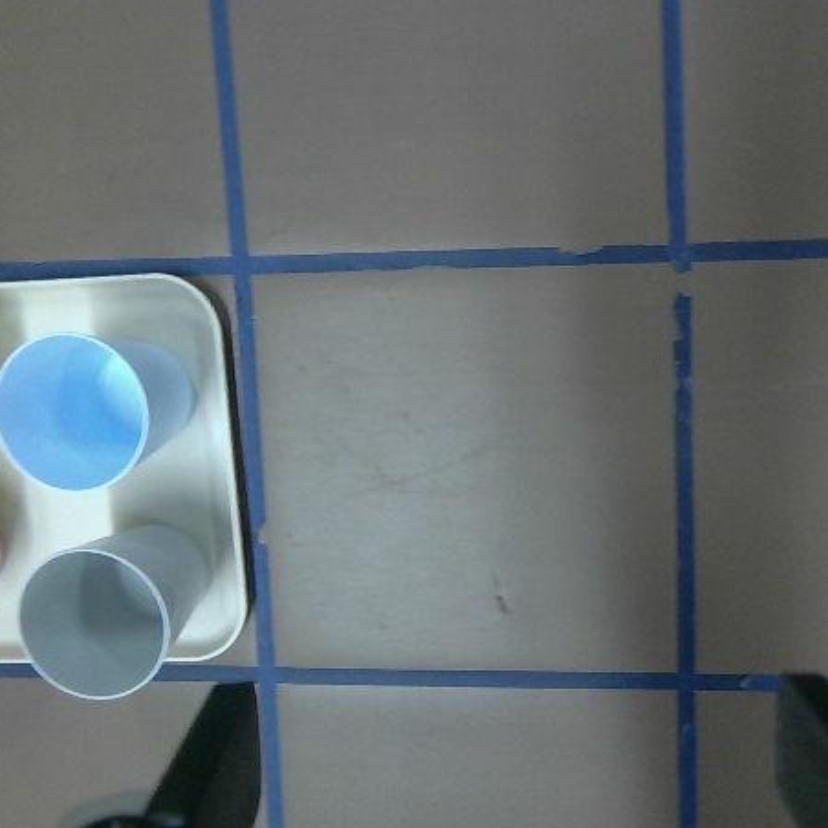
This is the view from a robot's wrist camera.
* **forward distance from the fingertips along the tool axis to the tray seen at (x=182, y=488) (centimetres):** 32
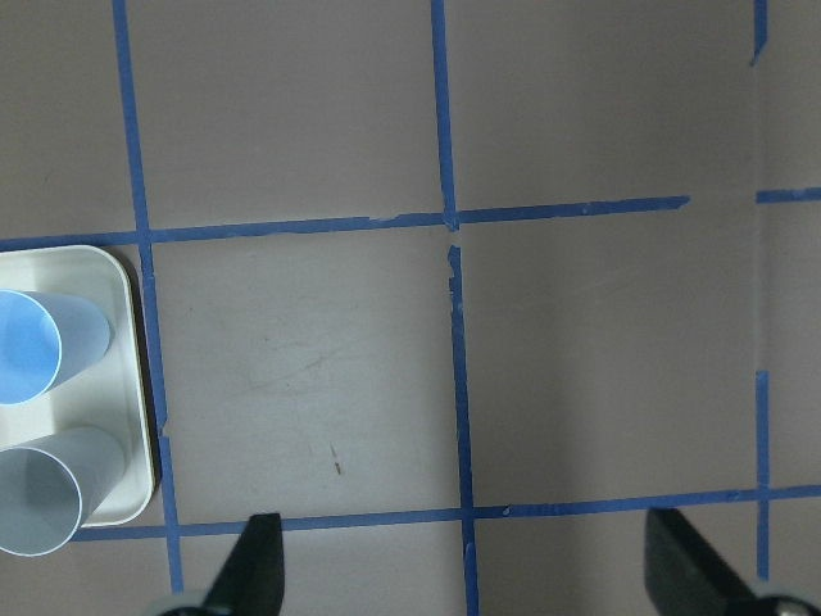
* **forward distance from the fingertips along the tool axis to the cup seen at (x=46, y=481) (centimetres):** 28
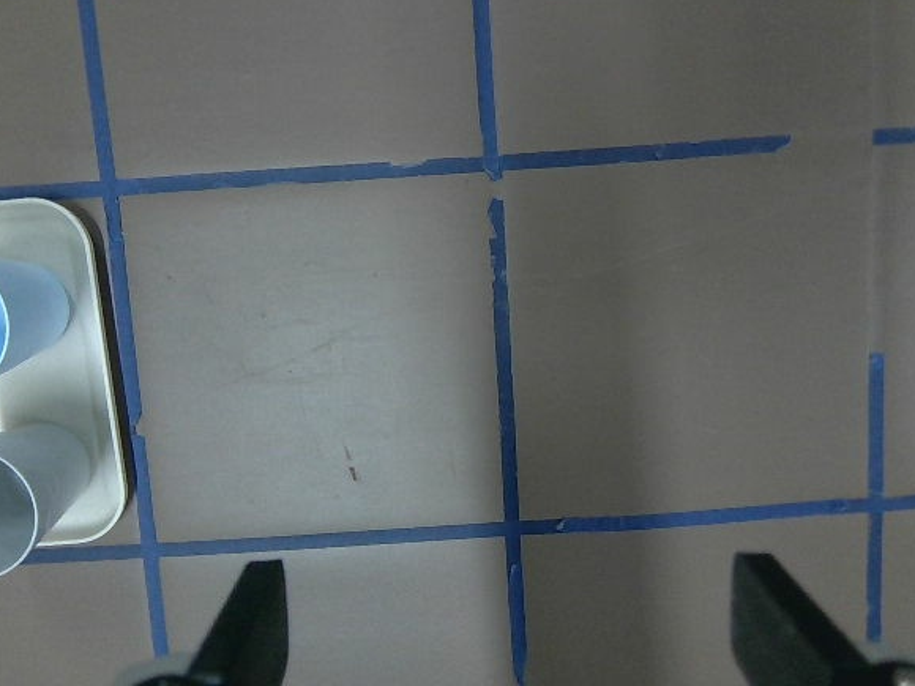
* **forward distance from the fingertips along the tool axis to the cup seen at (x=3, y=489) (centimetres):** 29
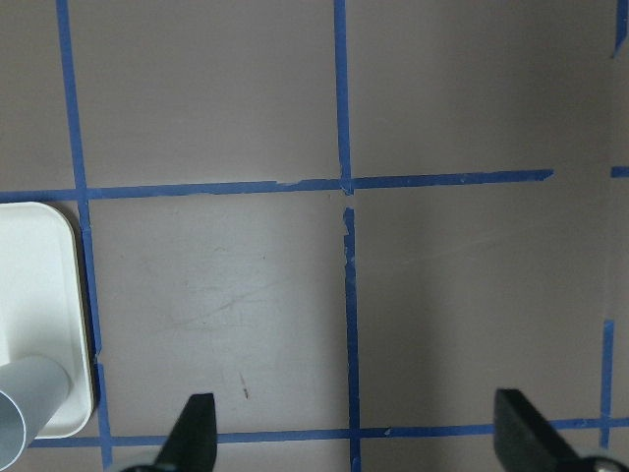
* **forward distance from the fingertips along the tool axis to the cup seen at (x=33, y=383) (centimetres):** 21
